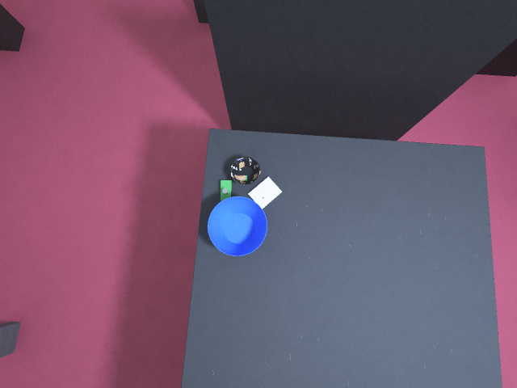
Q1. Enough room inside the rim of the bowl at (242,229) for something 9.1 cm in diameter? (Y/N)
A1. Y.

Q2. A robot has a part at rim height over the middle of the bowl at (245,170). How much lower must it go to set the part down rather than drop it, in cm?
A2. 4.5

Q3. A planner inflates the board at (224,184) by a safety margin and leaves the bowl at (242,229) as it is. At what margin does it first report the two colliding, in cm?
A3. 3.1

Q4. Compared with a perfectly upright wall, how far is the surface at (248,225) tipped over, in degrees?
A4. 90

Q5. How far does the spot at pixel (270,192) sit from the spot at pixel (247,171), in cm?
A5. 10.4

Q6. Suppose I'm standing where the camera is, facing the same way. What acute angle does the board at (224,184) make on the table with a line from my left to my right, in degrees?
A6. 89

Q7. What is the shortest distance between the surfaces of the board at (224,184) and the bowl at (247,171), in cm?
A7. 1.7

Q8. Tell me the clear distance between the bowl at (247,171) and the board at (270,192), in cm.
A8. 2.1

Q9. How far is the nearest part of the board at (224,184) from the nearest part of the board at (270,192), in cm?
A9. 5.5

